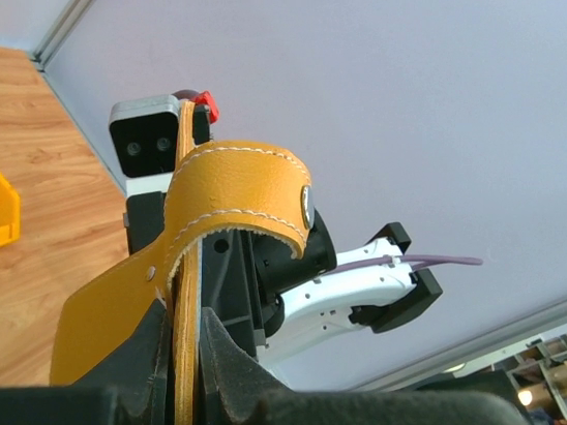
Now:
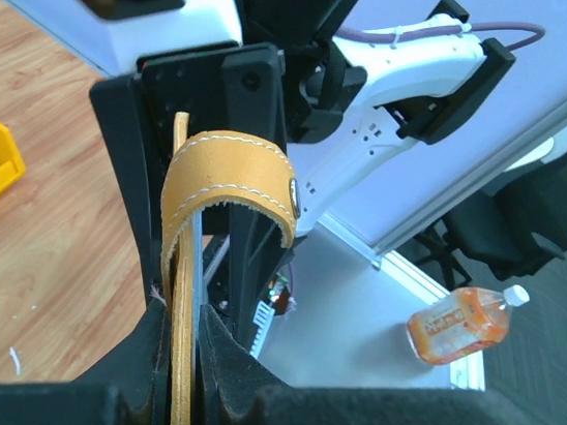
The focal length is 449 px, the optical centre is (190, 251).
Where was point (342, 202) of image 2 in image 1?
[287, 359]
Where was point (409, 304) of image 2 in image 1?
out of view
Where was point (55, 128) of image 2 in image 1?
[55, 209]
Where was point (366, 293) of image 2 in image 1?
out of view
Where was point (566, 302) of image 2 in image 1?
out of view
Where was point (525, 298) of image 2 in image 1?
out of view
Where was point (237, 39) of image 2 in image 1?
hidden
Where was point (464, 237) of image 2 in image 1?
hidden
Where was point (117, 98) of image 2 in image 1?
moved
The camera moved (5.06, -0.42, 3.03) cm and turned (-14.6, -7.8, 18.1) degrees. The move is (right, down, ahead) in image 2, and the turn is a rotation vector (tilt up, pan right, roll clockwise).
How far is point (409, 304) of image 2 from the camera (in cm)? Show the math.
Match in image 1: out of view, so can't triangulate
Depth ~ 91.9 cm
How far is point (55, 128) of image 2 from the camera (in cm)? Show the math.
Match in image 1: (55, 209)
Lens distortion: small
Without the rotation = (55, 209) rotated by (14.6, 7.8, -18.1) degrees = (90, 130)
Shift in x = 90 - 55 = 35 px
Pixels from centre = 90 - 190 = -100 px
Depth = (focal length * move right - pixels from centre * move ahead) / shift = (449 * 5.06 - (-100) * 3.03) / 35 = (2271.94 - (-303)) / 35 = 2574.94 / 35 = 73.6 cm
